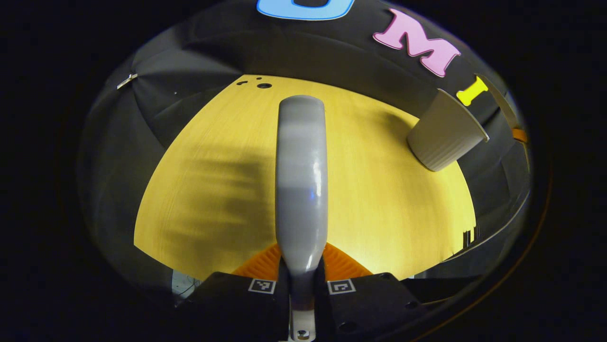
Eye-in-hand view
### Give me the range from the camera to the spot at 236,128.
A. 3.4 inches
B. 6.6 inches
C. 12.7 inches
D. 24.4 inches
C

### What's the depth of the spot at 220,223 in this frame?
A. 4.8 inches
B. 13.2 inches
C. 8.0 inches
C

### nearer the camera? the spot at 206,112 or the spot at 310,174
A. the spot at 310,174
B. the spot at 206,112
A

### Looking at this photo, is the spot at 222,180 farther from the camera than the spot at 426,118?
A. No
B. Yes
A

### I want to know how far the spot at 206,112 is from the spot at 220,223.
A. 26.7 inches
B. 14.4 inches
B

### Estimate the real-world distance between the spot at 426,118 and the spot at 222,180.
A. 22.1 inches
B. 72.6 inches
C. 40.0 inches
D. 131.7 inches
A

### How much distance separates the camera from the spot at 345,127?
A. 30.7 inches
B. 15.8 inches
B

